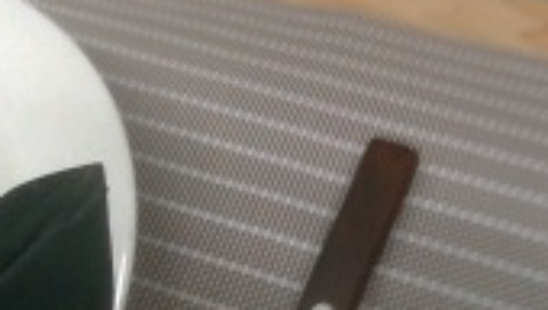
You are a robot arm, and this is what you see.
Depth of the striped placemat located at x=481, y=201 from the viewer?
20.7 cm.
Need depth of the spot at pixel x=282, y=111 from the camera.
23.2 cm.
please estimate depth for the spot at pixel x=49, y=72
19.6 cm.
